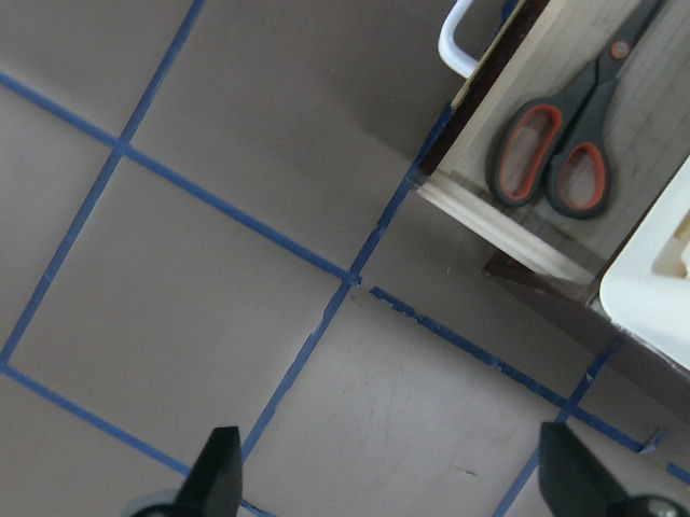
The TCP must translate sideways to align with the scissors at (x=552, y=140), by 13 cm right.
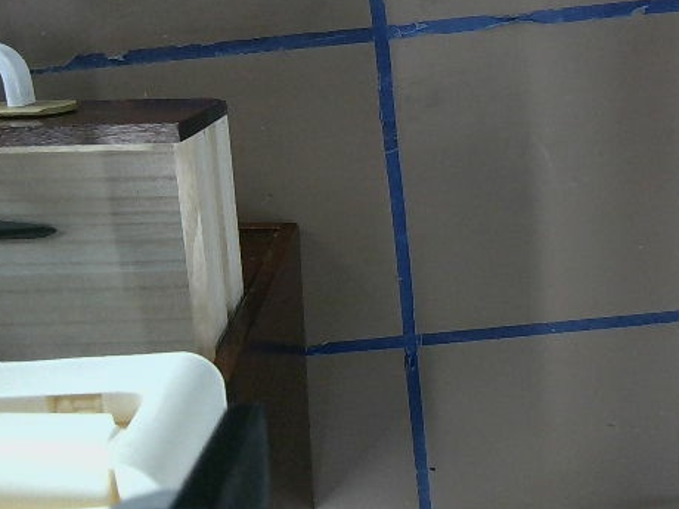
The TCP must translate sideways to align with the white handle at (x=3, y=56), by 21 cm left.
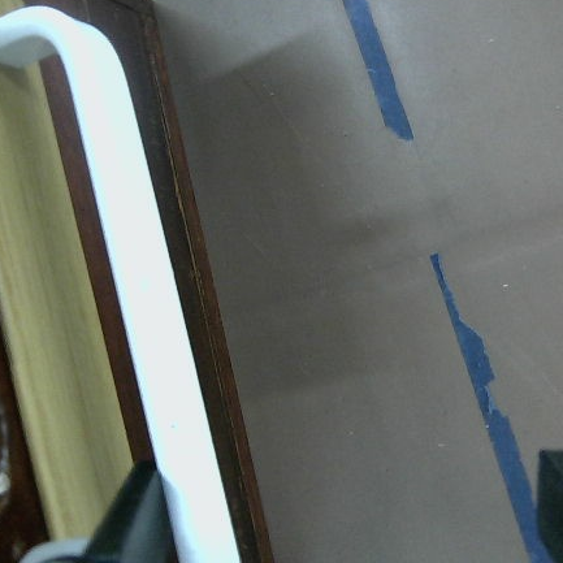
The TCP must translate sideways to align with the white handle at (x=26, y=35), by 9 cm left.
